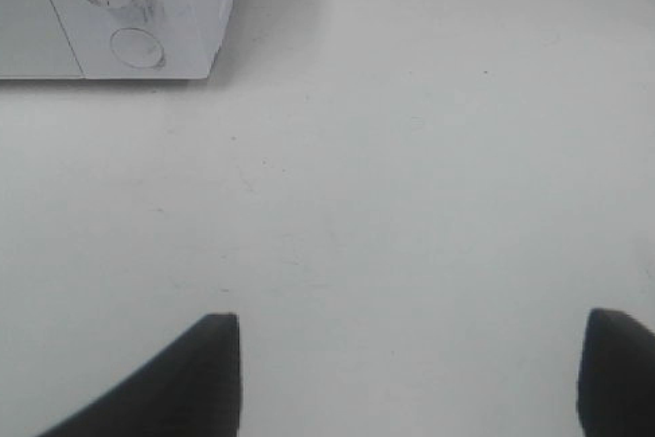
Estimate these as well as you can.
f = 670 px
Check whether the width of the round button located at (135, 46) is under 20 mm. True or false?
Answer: False
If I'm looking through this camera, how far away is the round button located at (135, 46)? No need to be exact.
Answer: Estimated at 487 mm.
